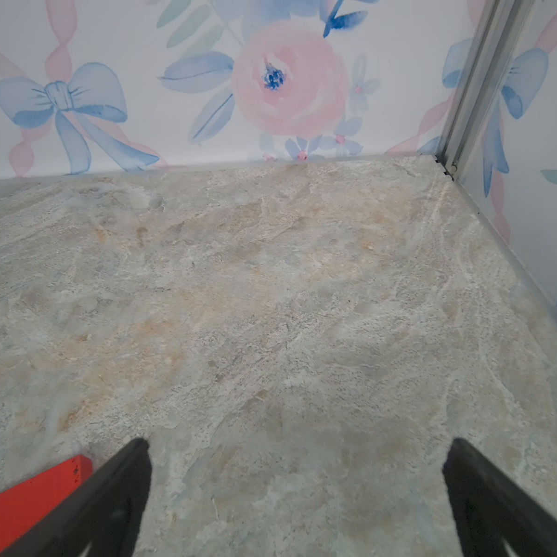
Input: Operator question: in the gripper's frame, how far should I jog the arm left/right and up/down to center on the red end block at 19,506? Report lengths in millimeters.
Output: left 159 and down 98
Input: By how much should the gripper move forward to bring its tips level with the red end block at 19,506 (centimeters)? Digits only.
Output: 4.0
